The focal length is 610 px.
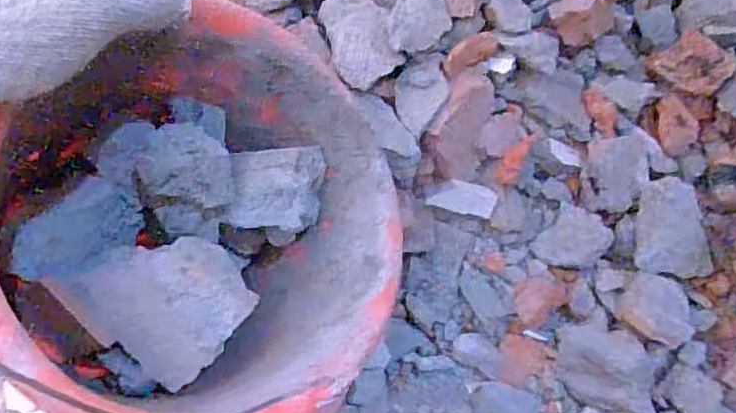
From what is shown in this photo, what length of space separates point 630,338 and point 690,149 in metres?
0.152

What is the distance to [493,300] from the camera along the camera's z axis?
1.602ft

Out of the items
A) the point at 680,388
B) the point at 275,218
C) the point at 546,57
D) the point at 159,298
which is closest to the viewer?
the point at 159,298

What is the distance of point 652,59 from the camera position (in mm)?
486

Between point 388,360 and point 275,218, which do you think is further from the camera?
point 388,360

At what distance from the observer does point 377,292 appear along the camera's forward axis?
359 mm

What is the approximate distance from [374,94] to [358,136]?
5.4cm

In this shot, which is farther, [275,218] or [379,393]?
[379,393]

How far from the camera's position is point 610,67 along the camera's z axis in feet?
1.622

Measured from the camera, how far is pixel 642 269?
47.2 cm

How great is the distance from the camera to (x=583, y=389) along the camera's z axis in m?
0.480

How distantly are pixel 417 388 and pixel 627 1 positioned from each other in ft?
1.123

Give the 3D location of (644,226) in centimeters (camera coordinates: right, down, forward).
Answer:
(20.2, 1.4, 46.8)

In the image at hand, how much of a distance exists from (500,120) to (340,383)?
244 millimetres

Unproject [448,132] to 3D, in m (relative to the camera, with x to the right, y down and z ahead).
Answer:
(0.059, -0.055, 0.454)

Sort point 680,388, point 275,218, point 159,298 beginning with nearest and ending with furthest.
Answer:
point 159,298, point 275,218, point 680,388

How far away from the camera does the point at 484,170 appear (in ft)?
1.538

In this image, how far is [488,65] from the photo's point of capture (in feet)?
1.471

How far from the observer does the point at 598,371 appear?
48.0 centimetres

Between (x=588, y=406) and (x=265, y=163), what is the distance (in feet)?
1.007

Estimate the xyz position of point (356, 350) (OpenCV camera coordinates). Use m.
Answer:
(-0.007, 0.076, 0.329)

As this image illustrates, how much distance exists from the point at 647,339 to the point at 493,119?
19.9 centimetres

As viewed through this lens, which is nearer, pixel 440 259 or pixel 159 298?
pixel 159 298
